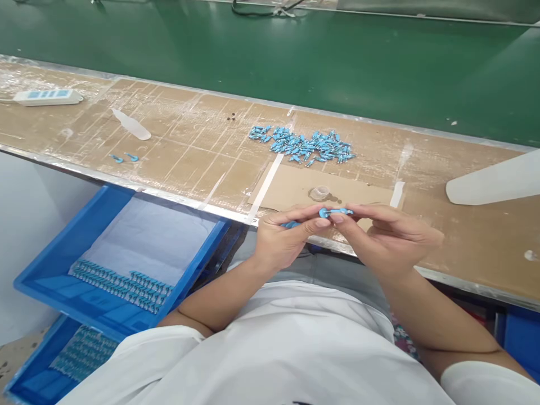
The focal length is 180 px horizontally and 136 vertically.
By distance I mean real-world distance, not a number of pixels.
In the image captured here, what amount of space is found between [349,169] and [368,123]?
0.570ft

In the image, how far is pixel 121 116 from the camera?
0.360 m

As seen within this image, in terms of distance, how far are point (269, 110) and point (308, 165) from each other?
23.8 cm

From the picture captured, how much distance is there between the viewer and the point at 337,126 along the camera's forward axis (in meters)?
0.450

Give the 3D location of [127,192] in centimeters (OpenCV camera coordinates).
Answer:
(-51.3, -4.6, 59.3)

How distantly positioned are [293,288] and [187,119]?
0.601 m

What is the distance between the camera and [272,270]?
0.238 m

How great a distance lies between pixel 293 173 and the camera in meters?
0.406

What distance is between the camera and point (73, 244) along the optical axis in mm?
508

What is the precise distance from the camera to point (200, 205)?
1.261ft

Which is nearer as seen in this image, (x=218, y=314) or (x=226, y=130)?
(x=218, y=314)

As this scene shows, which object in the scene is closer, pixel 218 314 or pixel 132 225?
pixel 218 314

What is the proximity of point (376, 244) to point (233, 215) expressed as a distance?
0.265 meters

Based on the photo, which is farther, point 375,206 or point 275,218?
point 275,218

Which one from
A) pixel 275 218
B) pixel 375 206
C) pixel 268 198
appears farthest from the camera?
pixel 268 198

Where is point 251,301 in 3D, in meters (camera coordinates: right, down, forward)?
(-0.034, 0.228, 0.307)

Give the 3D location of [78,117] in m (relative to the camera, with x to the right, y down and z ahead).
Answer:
(-0.549, -0.323, 0.459)

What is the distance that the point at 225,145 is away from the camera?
43.6 cm

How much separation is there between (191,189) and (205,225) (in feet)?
0.805

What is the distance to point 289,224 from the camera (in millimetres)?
242

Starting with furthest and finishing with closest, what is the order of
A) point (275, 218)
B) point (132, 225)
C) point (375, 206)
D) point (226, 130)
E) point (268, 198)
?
point (132, 225), point (226, 130), point (268, 198), point (275, 218), point (375, 206)

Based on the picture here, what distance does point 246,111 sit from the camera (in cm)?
46.7

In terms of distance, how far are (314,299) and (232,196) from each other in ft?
0.987
